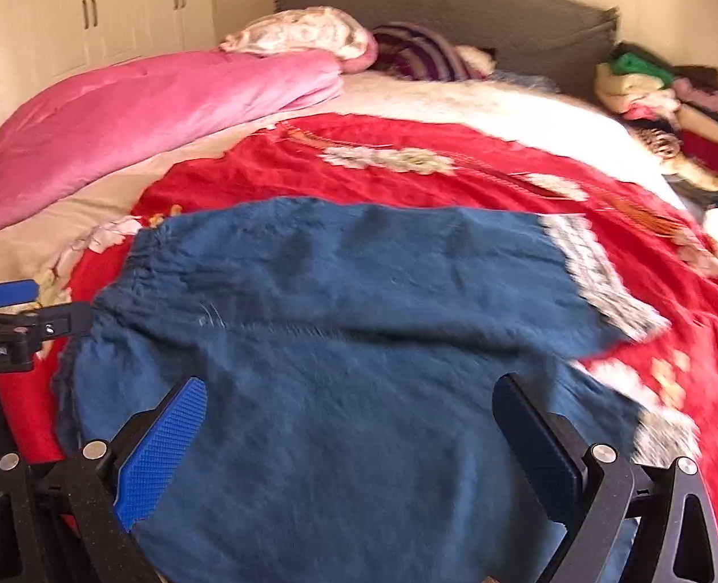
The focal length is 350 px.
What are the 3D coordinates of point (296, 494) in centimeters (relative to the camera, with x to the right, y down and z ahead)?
(-3.4, 11.3, 17.0)

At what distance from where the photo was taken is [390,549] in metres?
0.146

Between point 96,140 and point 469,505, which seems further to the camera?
point 96,140

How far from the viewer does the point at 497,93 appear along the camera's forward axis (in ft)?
3.726

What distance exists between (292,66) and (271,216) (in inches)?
27.91

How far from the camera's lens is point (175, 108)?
61.3cm

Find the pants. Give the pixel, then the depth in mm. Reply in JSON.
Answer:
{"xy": [346, 374], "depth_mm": 218}

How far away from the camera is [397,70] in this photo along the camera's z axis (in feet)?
4.336

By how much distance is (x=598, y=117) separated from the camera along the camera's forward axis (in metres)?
1.035

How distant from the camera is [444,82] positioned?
126.6cm

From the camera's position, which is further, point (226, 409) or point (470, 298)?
point (470, 298)

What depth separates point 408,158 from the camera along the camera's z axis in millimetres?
511

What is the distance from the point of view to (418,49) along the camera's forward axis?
4.157 ft

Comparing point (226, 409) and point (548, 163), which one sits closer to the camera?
point (226, 409)

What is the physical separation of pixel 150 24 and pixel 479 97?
2.341 meters

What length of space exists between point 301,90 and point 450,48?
0.923 m

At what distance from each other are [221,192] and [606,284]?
46.0cm

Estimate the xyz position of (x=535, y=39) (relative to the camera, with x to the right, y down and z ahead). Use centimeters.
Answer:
(98.3, -136.2, 137.5)
